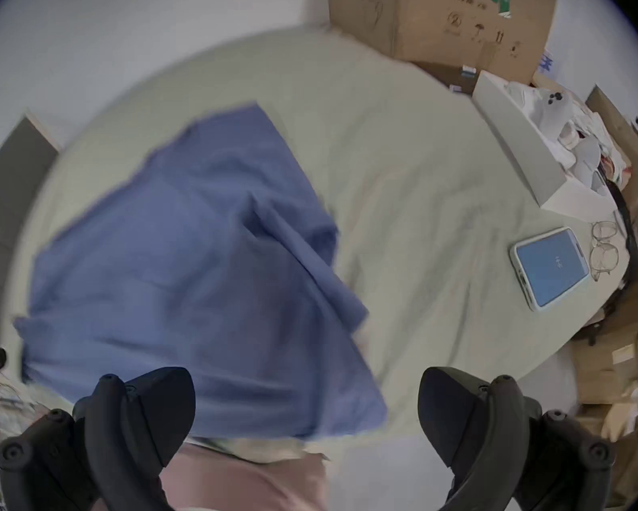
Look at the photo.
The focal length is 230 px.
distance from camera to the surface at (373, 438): 149 mm
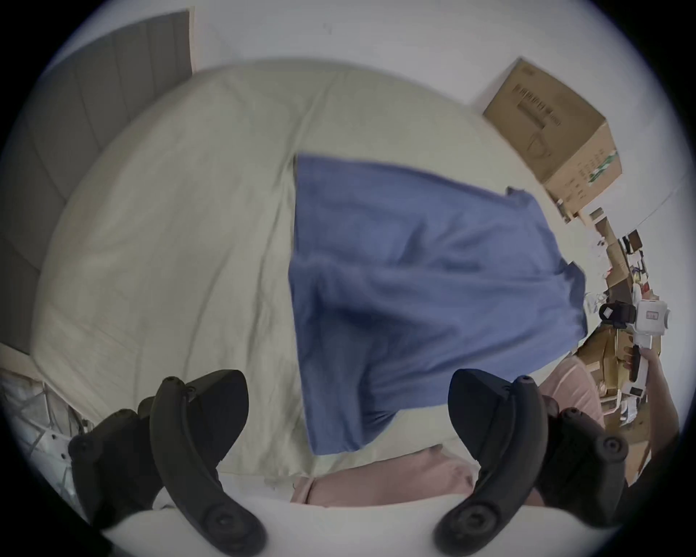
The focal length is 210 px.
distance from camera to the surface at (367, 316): 198 mm
